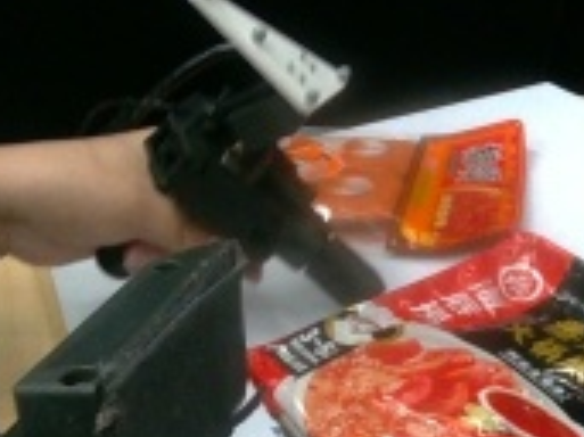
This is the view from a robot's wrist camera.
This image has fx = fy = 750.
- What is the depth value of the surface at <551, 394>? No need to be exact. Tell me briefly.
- From the viewpoint of this photo, the surface at <551, 394> is 32cm away.
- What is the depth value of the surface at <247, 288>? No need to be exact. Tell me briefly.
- From the viewpoint of this photo, the surface at <247, 288> is 48cm away.
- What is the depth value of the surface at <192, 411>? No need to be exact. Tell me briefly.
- From the viewpoint of this photo, the surface at <192, 411> is 9cm away.
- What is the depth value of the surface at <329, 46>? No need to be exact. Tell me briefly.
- From the viewpoint of this photo, the surface at <329, 46> is 137cm away.
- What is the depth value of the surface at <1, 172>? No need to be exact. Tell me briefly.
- From the viewpoint of this photo, the surface at <1, 172> is 38cm away.
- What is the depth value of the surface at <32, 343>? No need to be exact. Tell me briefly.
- From the viewpoint of this photo, the surface at <32, 343> is 46cm away.
